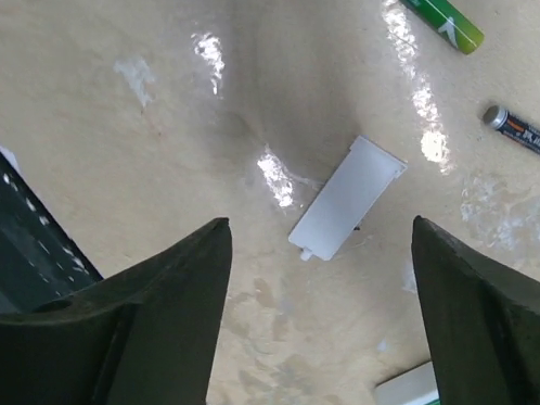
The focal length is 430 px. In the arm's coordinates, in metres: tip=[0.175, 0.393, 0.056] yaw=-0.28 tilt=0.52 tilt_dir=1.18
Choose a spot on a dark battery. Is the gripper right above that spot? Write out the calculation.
Dark battery: at (503, 121)
Where the gripper would land: (316, 179)
Offset right in the image ≈ 0.077 m
Offset up in the image ≈ 0.028 m
Image right, in the arm's axes = (cos(yaw), sin(yaw)) = (cos(-0.28), sin(-0.28)) = (0.961, -0.276)
Image up, in the arm's axes = (-sin(yaw), cos(yaw)) = (0.276, 0.961)
Move = offset right × image right + offset up × image up = 0.077 × (0.961, -0.276) + 0.028 × (0.276, 0.961) = (0.082, 0.006) m
Goal = tip + move = (0.175, 0.393) + (0.082, 0.006) = (0.257, 0.399) m
Distance to move = √(0.082² + 0.006²) = 0.082 m
Lined up (within 0.02 m)? 0.082 ≥ 0.02, so no
